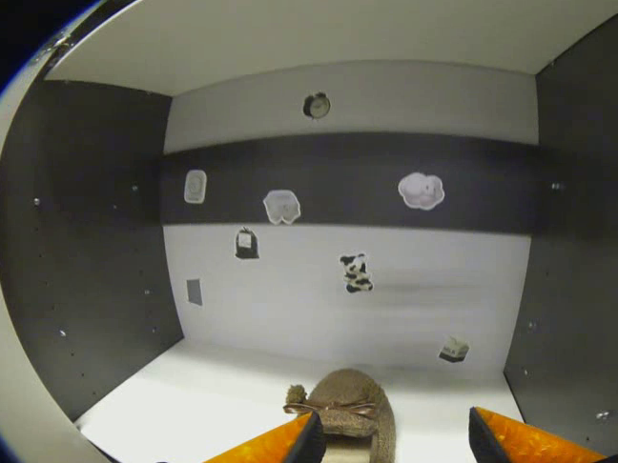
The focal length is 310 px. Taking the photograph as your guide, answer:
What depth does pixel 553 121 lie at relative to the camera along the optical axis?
21.6 cm

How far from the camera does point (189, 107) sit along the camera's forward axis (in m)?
0.397

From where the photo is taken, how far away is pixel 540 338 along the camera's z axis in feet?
0.725

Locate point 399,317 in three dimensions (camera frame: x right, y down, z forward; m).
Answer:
(0.108, 0.120, 0.347)

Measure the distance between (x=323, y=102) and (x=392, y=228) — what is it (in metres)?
0.189

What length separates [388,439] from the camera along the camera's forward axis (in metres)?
0.197

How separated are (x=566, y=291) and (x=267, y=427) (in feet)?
1.105

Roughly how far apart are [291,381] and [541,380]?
301mm

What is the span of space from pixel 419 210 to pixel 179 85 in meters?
0.393

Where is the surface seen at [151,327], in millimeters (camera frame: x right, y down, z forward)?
(-252, 148, 402)

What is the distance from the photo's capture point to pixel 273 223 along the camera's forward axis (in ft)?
1.246

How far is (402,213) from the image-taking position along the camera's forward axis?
32.6cm

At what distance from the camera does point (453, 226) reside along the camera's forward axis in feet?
1.012

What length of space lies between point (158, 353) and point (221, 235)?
0.240 m

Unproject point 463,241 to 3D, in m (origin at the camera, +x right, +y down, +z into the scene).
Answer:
(0.170, 0.010, 0.307)

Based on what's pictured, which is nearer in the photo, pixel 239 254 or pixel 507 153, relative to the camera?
pixel 507 153

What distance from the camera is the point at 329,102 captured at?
13.11 inches

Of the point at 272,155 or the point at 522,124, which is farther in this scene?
the point at 272,155

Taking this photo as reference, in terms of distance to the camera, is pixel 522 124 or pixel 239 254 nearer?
pixel 522 124

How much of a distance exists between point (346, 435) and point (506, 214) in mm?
298

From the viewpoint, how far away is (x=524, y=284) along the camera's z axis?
0.287 m
